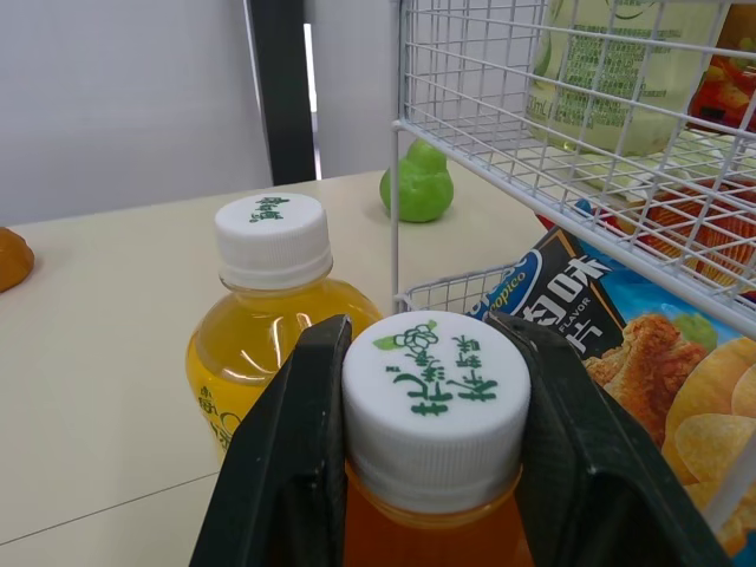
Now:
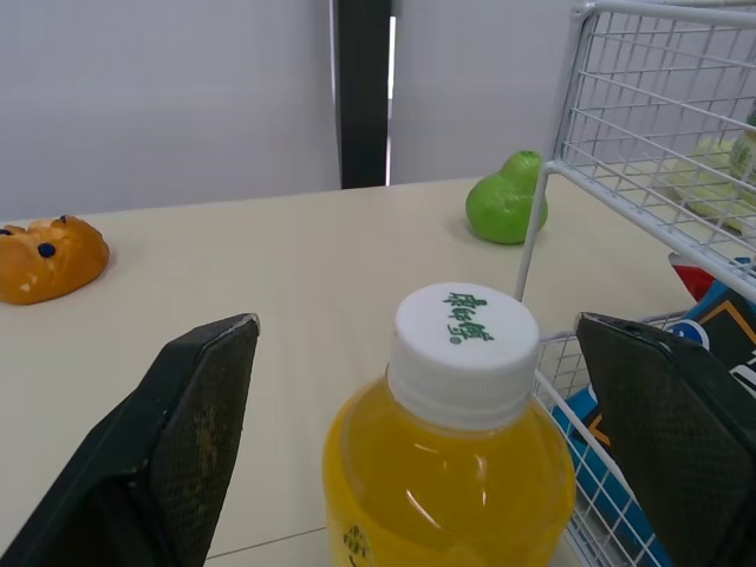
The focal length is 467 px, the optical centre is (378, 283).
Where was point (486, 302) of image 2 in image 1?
[288, 200]
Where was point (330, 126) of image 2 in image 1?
[256, 131]
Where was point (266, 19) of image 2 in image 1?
[183, 30]
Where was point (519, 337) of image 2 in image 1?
[303, 216]
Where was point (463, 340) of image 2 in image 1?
[259, 220]
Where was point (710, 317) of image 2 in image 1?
[546, 243]
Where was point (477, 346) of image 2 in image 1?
[269, 222]
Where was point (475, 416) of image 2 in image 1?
[274, 277]
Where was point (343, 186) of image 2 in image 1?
[273, 184]
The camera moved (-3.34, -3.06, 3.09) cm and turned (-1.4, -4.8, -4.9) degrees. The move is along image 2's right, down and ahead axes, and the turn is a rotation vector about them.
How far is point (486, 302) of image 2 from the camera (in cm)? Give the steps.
Match in image 1: (288, 200)
Lens distortion: small
With the camera's turn undone = (288, 200) rotated by (1.4, 4.8, 4.9) degrees = (335, 184)
Disparity in x = 335 - 486 = -151 px
Pixels from centre = 335 - 378 = -43 px
Depth = (focal length × move right - pixels from centre × move ahead) / disparity = (467 × (-3.34) - (-43) × 3.09) / (-151) = (-1559.78 - (-132.87)) / (-151) = -1426.91 / (-151) = 9.4 cm
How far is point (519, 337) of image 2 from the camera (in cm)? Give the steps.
Match in image 1: (303, 216)
Lens distortion: small
With the camera's turn undone = (303, 216) rotated by (1.4, 4.8, 4.9) degrees = (349, 201)
Disparity in x = 349 - 519 = -170 px
Pixels from centre = 349 - 378 = -29 px
Depth = (focal length × move right - pixels from centre × move ahead) / disparity = (467 × (-3.34) - (-29) × 3.09) / (-170) = (-1559.78 - (-89.61)) / (-170) = -1470.17 / (-170) = 8.6 cm
